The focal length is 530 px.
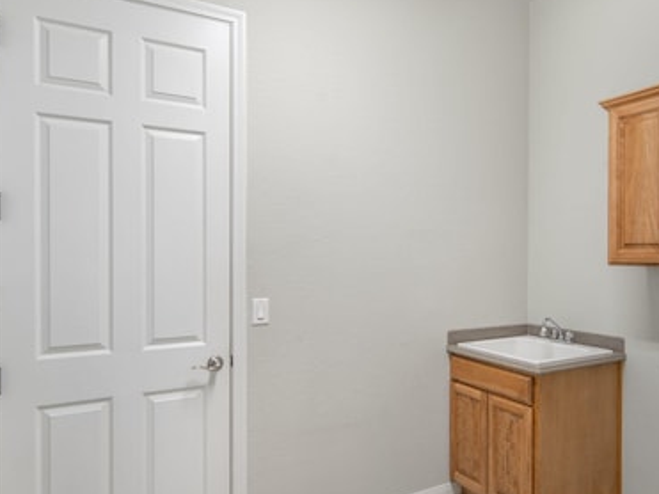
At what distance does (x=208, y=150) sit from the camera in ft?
8.13

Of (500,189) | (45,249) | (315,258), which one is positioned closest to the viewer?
(45,249)

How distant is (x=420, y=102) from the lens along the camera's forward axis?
9.68 feet

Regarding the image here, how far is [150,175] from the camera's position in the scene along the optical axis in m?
2.39

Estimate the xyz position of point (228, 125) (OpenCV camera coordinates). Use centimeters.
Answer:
(-43, -54, 251)

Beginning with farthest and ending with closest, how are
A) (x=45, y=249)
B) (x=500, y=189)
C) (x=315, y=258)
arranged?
1. (x=500, y=189)
2. (x=315, y=258)
3. (x=45, y=249)

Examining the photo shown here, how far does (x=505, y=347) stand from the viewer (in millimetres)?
3028

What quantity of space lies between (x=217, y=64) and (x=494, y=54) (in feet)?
5.53

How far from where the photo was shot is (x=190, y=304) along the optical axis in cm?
244

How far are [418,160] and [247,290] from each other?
1.18 m

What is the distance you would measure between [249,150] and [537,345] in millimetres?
1988

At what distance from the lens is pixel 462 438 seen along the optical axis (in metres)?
2.89

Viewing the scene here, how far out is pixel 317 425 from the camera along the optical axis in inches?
105

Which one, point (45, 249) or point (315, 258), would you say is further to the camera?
point (315, 258)

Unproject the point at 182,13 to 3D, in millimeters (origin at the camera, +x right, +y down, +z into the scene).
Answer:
(-608, -1000, 2449)

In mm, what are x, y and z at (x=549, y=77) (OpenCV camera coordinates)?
(1362, -1045, 3118)

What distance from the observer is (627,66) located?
2.63 m

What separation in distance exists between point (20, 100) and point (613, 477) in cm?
320

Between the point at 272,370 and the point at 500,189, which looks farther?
the point at 500,189

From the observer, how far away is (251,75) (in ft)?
8.44

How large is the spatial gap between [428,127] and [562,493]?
2.05m

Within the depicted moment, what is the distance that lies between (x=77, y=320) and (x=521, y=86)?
2.75 metres

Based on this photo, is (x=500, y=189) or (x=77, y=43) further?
(x=500, y=189)
